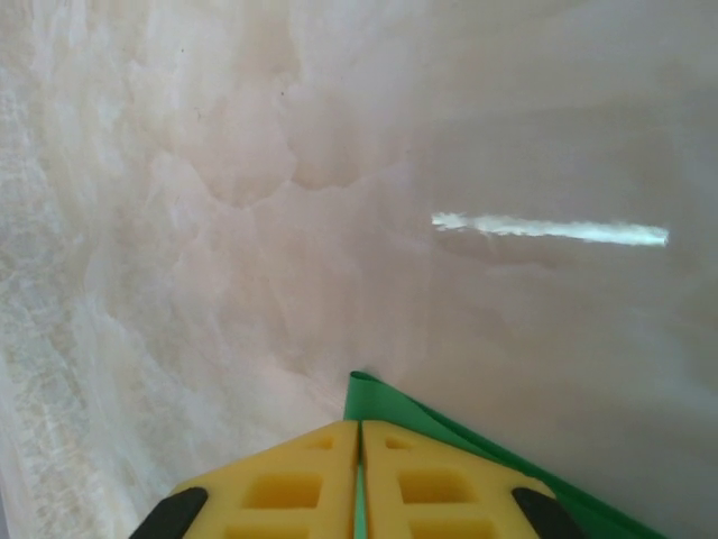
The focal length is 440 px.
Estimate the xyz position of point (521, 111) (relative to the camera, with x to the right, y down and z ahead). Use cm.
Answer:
(2.3, -2.4, 6.3)

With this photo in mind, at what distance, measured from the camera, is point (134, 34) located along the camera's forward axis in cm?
12.9

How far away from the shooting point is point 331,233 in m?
0.091

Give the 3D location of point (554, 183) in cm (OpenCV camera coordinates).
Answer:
(2.8, -1.3, 6.2)

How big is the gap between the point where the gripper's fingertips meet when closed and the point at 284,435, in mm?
30

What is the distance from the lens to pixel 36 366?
0.273 meters

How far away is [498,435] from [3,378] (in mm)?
411

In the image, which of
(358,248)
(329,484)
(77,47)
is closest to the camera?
(329,484)

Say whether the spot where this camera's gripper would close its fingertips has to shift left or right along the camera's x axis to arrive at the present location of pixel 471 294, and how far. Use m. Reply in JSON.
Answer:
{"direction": "right", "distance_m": 0.018}

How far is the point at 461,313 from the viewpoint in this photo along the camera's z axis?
7.5cm

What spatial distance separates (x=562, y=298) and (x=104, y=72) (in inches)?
6.18

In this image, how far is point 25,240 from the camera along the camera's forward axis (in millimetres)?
241

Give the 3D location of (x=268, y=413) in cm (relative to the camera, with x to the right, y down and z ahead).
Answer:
(-2.4, 3.7, 11.7)

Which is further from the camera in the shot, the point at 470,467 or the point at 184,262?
the point at 184,262

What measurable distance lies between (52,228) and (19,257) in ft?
0.235

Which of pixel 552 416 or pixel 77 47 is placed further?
pixel 77 47

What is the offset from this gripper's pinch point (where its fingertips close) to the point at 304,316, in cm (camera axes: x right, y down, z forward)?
(-1.3, -2.6, 0.8)

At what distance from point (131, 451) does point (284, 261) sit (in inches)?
5.64

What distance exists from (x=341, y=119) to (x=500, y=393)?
58 millimetres

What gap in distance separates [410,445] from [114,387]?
0.161 metres

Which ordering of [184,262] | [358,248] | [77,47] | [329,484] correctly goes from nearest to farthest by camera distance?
1. [329,484]
2. [358,248]
3. [184,262]
4. [77,47]

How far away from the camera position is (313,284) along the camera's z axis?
98 millimetres

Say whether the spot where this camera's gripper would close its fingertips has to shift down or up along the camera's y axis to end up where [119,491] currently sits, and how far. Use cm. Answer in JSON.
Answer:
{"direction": "down", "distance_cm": 6.9}

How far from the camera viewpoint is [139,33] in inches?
5.00

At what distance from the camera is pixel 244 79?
101 mm

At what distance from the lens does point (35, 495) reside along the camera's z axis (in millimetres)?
341
